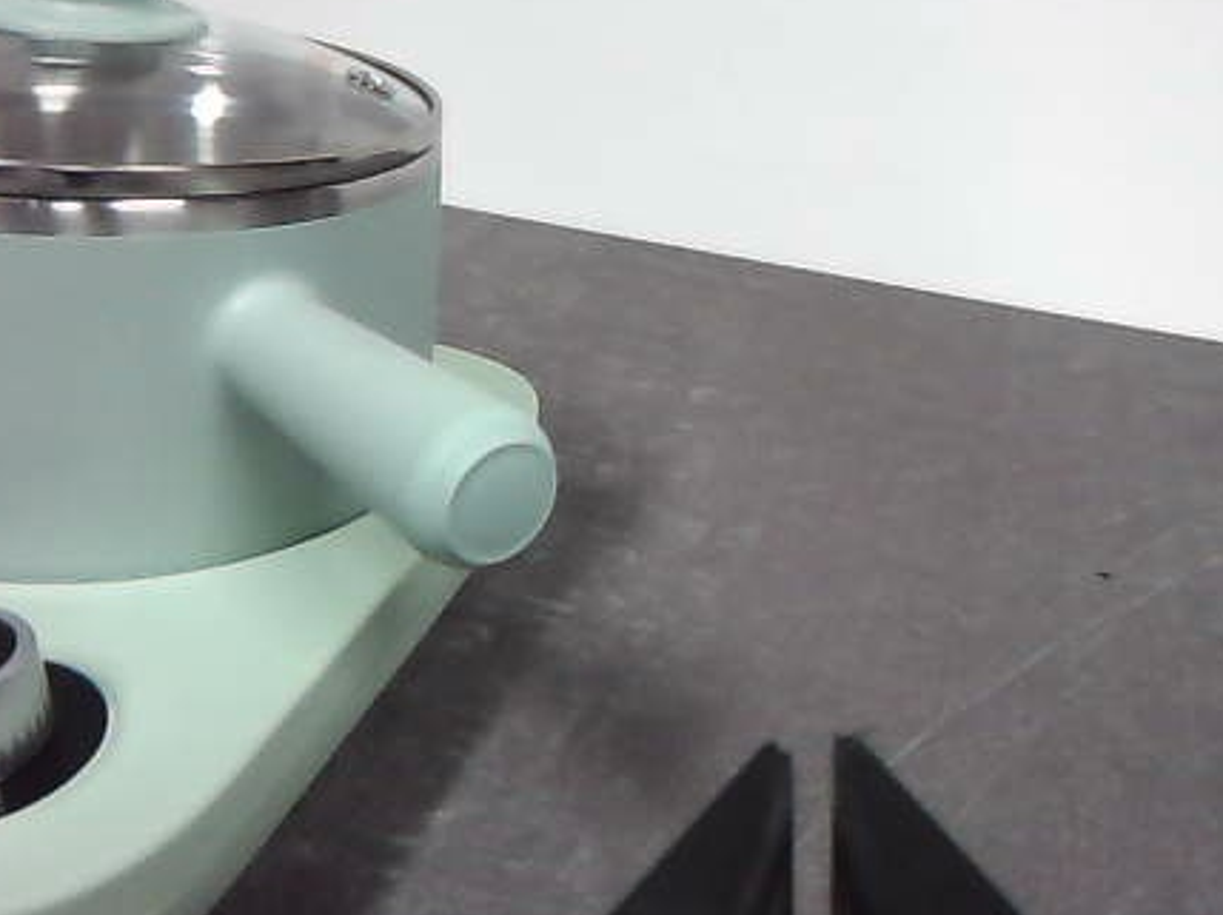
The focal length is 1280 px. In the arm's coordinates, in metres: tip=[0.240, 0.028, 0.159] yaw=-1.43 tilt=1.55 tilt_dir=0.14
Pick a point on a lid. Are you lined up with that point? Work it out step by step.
Lid: pixel (129, 95)
Going straight down, the gripper lands: below the picture
Error right in the picture ≈ -0.146 m
Error up in the picture ≈ 0.180 m
Picture right, in the arm's axes = (cos(yaw), sin(yaw)) = (cos(-1.43), sin(-1.43)) = (0.140, -0.990)
Picture up, in the arm's axes = (-sin(yaw), cos(yaw)) = (0.990, 0.140)
Move = error right · picture right + error up · picture up = -0.146 · (0.140, -0.990) + 0.180 · (0.990, 0.140) = (0.158, 0.170) m
Goal = tip + move = (0.240, 0.028) + (0.158, 0.170) = (0.398, 0.198) m
Distance to move = √(0.158² + 0.170²) = 0.232 m
Lined up (within 0.02 m)? 0.232 ≥ 0.02, so no
